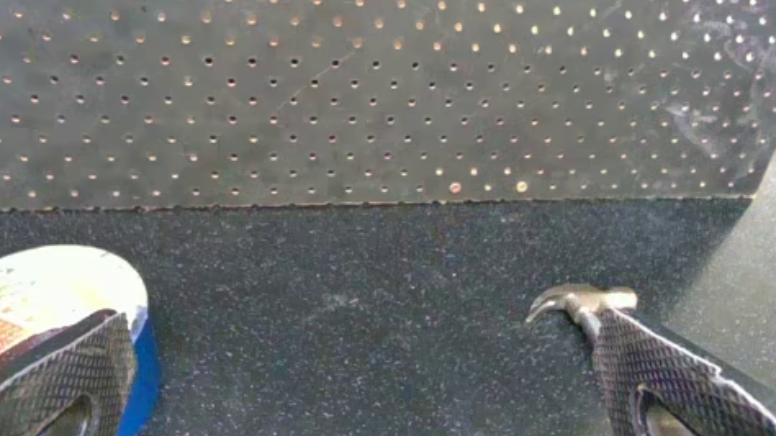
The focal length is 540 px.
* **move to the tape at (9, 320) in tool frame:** 17.2 cm to the left / 11.7 cm down / 10.9 cm forward
